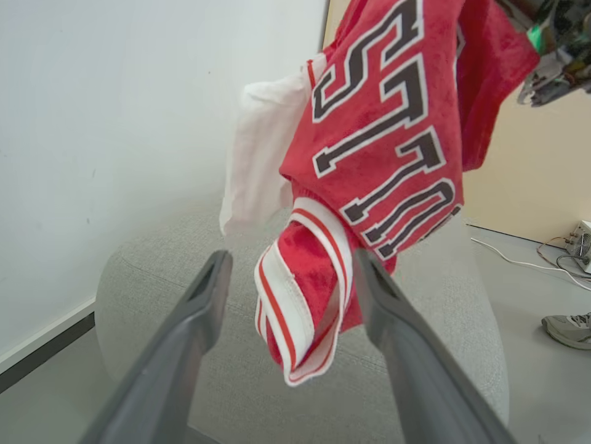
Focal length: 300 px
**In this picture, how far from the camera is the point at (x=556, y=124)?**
About 122.7 centimeters.

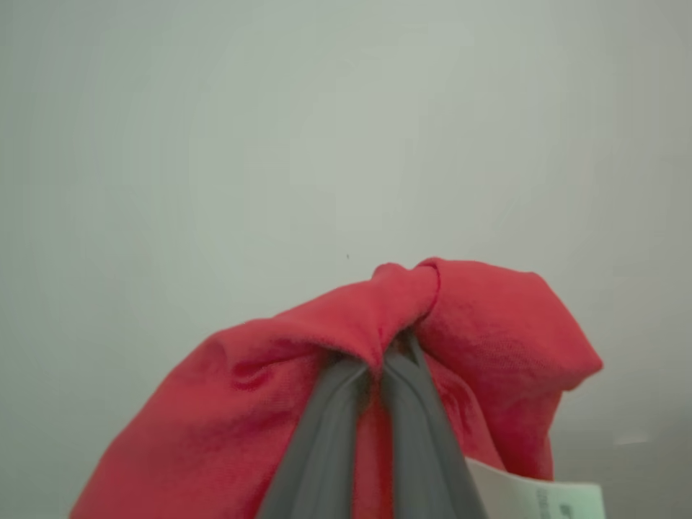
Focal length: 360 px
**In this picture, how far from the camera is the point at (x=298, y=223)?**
About 62.5 centimeters.

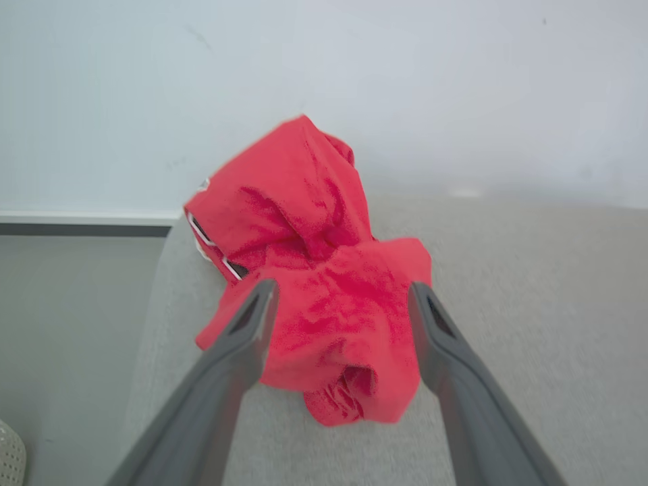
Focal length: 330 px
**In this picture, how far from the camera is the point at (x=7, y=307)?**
About 64.2 centimeters.

